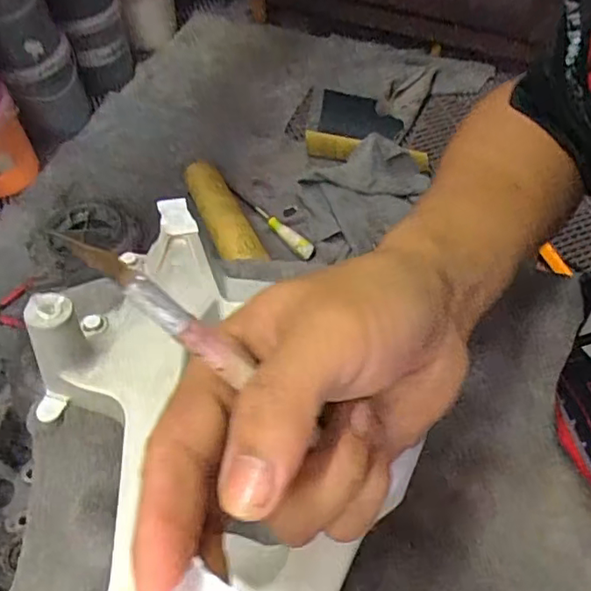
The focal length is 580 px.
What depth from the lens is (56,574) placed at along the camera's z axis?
0.351 m

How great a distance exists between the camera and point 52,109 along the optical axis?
1.109 meters

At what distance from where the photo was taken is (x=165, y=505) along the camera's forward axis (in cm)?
14.8

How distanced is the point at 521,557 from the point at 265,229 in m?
0.775

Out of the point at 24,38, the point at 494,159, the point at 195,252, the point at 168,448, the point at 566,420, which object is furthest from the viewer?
the point at 24,38

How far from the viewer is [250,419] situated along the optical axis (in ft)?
0.498

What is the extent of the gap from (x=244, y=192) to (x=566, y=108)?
819 mm

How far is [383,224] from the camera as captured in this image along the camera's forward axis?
103.1 cm

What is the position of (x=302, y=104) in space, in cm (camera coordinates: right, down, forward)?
(1.6, -40.9, 123.9)

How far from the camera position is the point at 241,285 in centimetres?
39.2

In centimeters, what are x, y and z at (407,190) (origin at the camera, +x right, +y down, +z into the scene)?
(20.2, -19.0, 104.5)

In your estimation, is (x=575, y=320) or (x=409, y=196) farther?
(x=409, y=196)

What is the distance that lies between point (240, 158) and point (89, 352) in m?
0.811

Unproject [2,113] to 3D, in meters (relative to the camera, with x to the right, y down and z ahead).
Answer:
(-0.484, -0.300, 0.954)

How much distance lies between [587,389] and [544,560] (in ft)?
0.340

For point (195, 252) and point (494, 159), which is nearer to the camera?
point (494, 159)

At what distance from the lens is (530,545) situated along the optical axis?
13.64 inches

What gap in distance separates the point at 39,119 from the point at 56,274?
1.216 feet

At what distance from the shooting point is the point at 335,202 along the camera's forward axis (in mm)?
1028

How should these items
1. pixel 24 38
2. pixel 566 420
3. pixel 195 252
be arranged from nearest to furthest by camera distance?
pixel 566 420
pixel 195 252
pixel 24 38

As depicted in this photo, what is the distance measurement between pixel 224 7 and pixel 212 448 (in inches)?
62.16

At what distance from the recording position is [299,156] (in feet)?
3.600

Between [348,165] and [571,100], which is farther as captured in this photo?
[348,165]
